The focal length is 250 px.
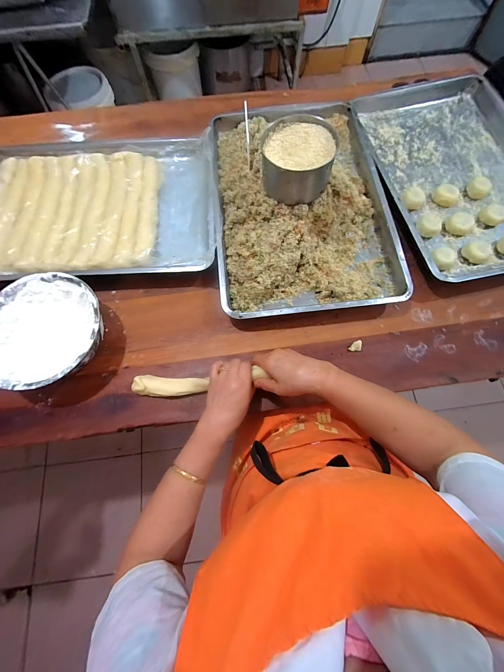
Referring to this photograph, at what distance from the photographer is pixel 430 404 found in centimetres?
128.7

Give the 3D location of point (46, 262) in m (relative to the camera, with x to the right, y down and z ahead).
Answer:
(-0.457, -0.164, 0.559)

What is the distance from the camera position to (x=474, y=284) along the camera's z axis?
54.4cm

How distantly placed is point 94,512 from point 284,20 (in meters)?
2.336

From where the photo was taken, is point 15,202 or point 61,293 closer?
point 61,293

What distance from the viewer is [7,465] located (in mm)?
1074

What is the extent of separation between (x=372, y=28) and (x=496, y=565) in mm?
2711

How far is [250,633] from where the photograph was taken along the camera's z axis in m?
0.173

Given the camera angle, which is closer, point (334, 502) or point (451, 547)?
point (451, 547)

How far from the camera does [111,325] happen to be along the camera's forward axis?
0.552 metres

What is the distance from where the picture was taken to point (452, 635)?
145 mm

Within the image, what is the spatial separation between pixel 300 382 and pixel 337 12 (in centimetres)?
237.7

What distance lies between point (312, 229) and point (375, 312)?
0.226m

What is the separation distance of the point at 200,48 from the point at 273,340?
182.2 centimetres

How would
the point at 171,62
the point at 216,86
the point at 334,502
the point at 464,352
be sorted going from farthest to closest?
the point at 216,86, the point at 171,62, the point at 464,352, the point at 334,502

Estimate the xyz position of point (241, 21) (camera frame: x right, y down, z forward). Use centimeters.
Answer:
(-5.0, -143.9, 115.2)

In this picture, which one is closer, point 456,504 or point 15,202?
point 456,504

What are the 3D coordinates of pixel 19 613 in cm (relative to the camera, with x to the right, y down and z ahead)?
(-85.0, 101.2, 91.7)

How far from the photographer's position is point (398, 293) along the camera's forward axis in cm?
54.3

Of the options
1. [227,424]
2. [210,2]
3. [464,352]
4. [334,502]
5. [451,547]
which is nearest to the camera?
[451,547]

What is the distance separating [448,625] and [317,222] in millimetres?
570

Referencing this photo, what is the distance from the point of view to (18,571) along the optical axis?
0.948 metres

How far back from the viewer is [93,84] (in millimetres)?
1224
